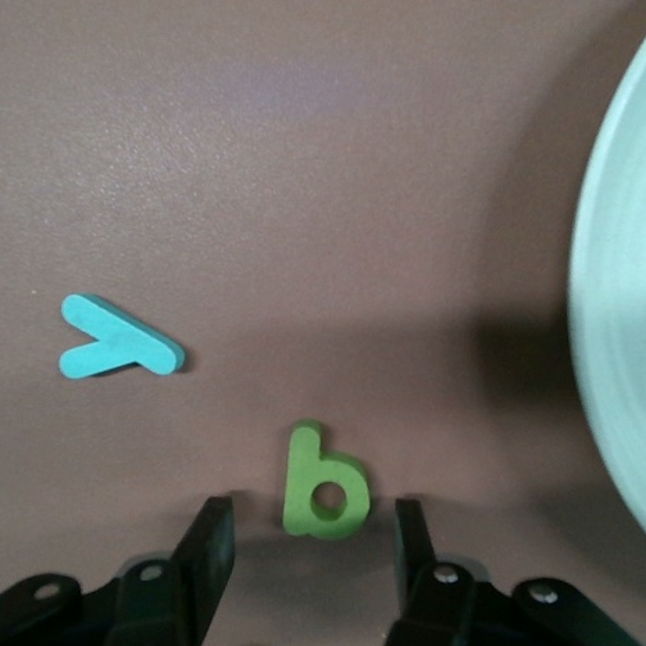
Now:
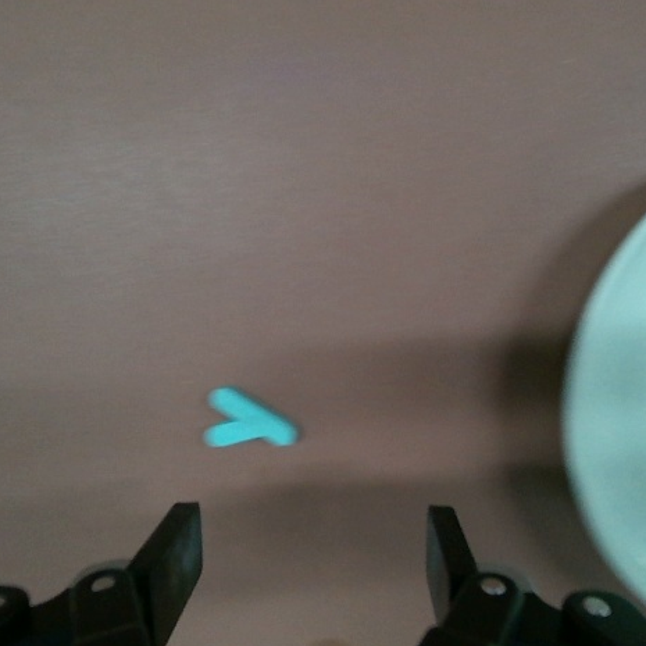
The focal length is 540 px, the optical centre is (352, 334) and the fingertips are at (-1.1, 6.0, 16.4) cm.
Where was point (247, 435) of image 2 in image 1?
[116, 360]
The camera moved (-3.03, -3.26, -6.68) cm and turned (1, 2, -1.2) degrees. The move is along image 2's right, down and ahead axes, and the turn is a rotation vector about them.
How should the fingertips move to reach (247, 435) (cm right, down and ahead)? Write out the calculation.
Same point in image 1: (116, 360)
Lens distortion: small
With the camera's turn undone = (116, 360) rotated by (-1, -2, 1.2) degrees = (92, 365)
Disparity in x = 92 − 247 = -155 px
Pixels from centre = 92 − 352 = -260 px
Depth = (focal length × move right − pixels from centre × move ahead) ÷ disparity = (540 × (-3.03) − (-260) × (-6.68)) ÷ (-155) = (-1636.2 − 1736.8) ÷ (-155) = -3373 ÷ (-155) = 21.8 cm
Right of the camera = (x − centre x) × depth ÷ focal length = (247 − 352) × 21.8 ÷ 540 = -4.2 cm
Down from the camera = (y − centre y) × depth ÷ focal length = (435 − 334) × 21.8 ÷ 540 = 4.1 cm
From the fingertips = (right, down, depth) − fingertips = (-4.2, 4.1, 21.8) − (-1.1, 6.0, 16.4) = (-3.1, -1.9, 5.4) cm
If I closed now, would that point be between the fingertips? no
